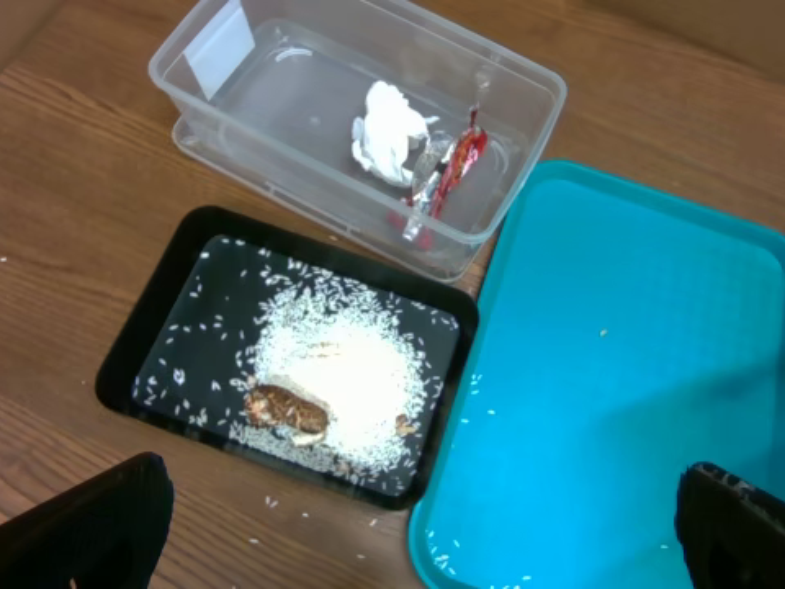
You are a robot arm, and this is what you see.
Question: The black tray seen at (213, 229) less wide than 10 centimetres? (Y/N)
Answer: N

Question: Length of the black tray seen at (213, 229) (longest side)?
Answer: 27.9 centimetres

